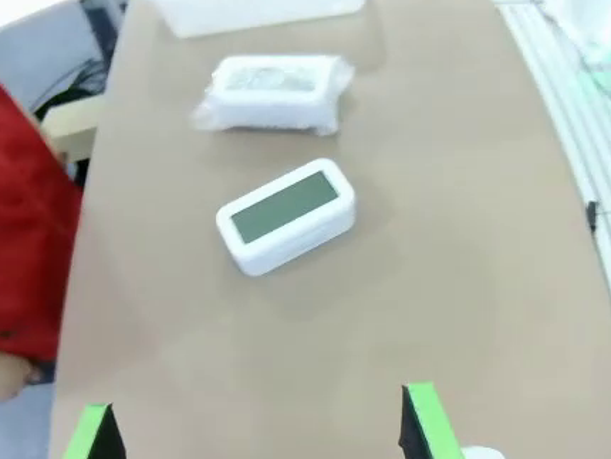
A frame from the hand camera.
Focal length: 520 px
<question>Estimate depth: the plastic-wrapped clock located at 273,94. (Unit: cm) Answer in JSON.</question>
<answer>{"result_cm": 57.7}</answer>
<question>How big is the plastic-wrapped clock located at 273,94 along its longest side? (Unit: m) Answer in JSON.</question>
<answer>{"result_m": 0.162}</answer>
